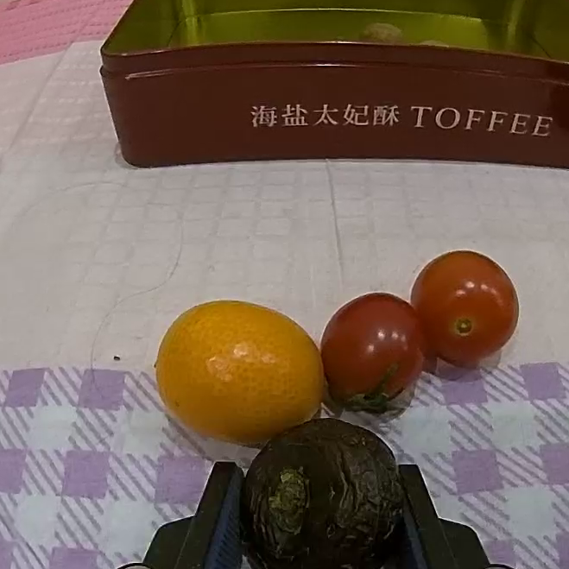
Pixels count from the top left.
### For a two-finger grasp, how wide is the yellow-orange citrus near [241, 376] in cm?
About 4 centimeters

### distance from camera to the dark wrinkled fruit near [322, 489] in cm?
About 10 centimeters

